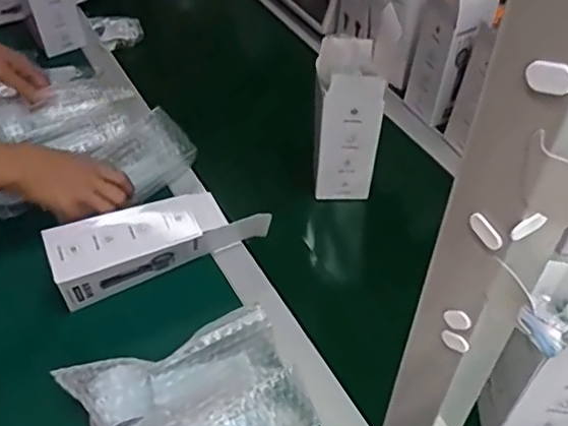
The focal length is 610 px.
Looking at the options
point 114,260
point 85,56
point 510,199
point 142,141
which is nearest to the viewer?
point 510,199

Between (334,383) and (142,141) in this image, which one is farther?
(142,141)

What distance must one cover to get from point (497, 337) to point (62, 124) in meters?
0.648

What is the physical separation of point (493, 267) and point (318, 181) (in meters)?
0.527

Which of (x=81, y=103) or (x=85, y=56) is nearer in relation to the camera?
(x=81, y=103)

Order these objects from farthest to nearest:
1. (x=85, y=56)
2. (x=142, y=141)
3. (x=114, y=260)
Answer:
1. (x=85, y=56)
2. (x=142, y=141)
3. (x=114, y=260)

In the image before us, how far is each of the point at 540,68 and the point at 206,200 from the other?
20.72 inches

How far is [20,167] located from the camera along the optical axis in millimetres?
601

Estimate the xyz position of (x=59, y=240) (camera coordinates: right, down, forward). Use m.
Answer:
(-0.241, 0.029, 0.647)

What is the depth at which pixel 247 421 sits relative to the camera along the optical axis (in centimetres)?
48.6

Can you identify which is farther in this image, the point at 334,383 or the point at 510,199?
the point at 334,383

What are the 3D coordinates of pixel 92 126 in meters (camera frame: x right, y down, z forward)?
(-0.252, -0.114, 0.801)

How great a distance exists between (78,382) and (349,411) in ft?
0.960

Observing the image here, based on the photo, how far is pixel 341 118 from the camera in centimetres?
70.8

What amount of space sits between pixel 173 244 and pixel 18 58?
0.359 meters

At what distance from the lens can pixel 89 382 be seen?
0.552 metres

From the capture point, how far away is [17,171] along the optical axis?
599mm

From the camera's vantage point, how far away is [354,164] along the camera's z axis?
2.503ft

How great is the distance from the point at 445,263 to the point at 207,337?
31.7 cm

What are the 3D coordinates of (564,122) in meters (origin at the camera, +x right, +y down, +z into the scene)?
(0.094, -0.030, 0.204)

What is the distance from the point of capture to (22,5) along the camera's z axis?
1.084 metres

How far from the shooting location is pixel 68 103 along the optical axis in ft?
2.687

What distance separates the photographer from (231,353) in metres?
0.571
